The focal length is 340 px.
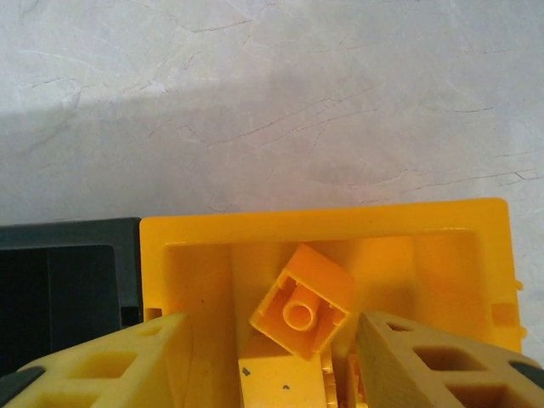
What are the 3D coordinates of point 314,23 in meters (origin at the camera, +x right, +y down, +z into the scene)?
(0.026, -0.102, 0.186)

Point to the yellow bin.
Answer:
(322, 225)

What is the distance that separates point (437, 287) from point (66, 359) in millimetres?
136

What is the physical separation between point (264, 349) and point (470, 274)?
0.10 meters

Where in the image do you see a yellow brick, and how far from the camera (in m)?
(302,299), 0.142 m

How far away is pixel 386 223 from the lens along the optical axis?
106 millimetres

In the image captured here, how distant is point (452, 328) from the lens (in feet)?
0.42

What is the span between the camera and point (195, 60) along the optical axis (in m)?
0.20

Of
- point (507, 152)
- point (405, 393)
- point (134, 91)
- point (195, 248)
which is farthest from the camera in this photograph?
point (134, 91)

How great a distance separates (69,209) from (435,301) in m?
0.21

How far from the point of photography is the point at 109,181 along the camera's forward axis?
8.14 inches

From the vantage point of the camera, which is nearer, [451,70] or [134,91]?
[451,70]

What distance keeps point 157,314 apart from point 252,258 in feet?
0.24

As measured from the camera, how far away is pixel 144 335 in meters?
0.08

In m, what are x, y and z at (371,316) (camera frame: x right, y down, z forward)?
(0.026, 0.028, 0.085)

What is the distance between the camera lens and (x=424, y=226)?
0.10 meters

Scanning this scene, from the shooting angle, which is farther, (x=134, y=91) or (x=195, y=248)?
(x=134, y=91)

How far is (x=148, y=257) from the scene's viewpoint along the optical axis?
0.384 feet

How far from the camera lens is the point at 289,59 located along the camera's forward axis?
0.19 meters
